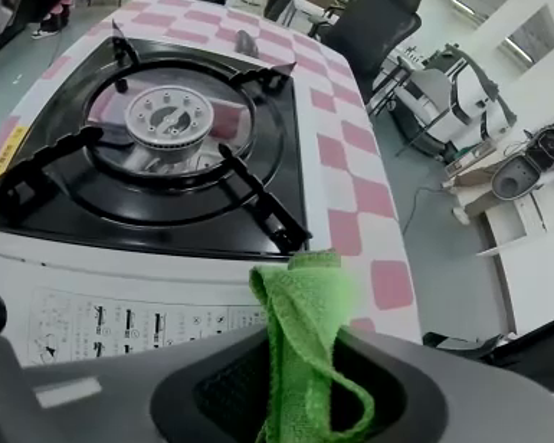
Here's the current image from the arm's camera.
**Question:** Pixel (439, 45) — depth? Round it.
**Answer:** 328 cm

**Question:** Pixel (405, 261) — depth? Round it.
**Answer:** 30 cm

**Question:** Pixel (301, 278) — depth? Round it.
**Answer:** 9 cm

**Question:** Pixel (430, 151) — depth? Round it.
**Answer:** 206 cm

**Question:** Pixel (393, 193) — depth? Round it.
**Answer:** 163 cm

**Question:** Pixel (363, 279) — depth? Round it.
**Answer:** 26 cm

